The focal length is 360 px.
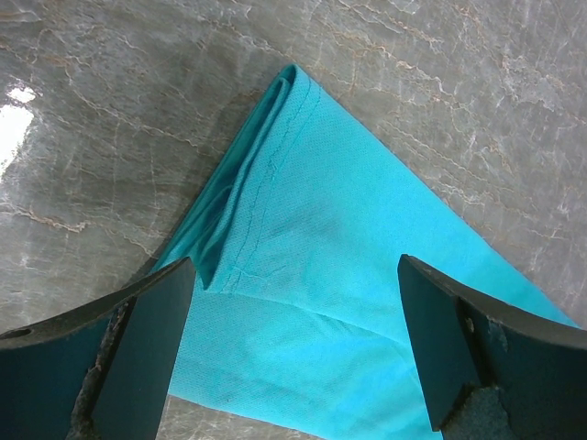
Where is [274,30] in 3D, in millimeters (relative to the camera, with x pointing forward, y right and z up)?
(189, -13, 101)

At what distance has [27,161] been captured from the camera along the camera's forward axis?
150 millimetres

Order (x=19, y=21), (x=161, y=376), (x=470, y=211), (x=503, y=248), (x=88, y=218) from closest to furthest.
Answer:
(x=161, y=376)
(x=19, y=21)
(x=88, y=218)
(x=470, y=211)
(x=503, y=248)

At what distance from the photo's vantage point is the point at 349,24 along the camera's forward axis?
209 millimetres

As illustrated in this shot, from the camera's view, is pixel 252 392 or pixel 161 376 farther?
pixel 252 392

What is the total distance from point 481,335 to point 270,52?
0.555 feet

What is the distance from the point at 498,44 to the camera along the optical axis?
0.28 m

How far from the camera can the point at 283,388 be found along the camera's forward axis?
0.797 ft

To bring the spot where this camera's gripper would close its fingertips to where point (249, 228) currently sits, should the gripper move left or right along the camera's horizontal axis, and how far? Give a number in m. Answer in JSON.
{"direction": "left", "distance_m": 0.023}

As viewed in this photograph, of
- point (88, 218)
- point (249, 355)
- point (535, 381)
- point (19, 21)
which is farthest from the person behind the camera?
point (249, 355)

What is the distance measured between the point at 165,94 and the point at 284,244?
9.6 centimetres

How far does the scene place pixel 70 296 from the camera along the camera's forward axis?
17.1 centimetres

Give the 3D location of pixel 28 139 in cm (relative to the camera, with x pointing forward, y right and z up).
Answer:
(14.9, -11.3, 3.4)

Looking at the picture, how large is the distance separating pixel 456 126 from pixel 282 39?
6.13 inches

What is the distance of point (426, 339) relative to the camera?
11.7 cm

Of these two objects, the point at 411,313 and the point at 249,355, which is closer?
the point at 411,313

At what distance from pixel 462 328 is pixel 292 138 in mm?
127

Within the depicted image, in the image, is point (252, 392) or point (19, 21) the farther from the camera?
point (252, 392)

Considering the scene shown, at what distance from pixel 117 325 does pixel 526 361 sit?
0.09 metres

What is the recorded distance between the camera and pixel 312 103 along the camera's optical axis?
18.6 cm

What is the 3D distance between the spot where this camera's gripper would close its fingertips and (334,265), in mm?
82

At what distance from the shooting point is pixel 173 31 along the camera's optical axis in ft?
0.54

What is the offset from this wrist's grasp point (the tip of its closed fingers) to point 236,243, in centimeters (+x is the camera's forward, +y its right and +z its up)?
(3.0, -2.9, 0.8)

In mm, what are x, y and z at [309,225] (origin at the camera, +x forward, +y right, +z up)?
(211, 6, -3)

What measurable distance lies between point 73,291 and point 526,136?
368 millimetres

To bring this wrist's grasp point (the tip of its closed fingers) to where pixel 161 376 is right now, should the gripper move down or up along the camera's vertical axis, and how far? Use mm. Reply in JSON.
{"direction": "down", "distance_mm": 31}

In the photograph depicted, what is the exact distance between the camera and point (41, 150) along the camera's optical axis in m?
0.15
